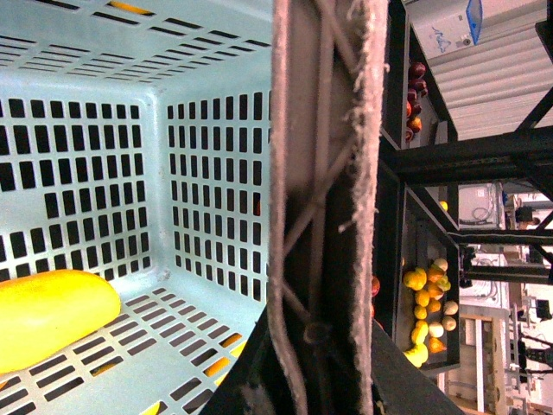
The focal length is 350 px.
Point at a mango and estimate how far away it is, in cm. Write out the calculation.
Location: (52, 316)
Edges: (45, 271), (63, 348)
Apparent size = √((63 - 45)² + (348 - 271)²) = 79 px
Physical size ≈ 6.0 cm
Distance from the camera = focal length × physical size / apparent size = 350 × 6.0 / 79 = 26.6 cm
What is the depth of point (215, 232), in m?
0.324
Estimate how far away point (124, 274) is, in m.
0.347
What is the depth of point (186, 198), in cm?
34.0
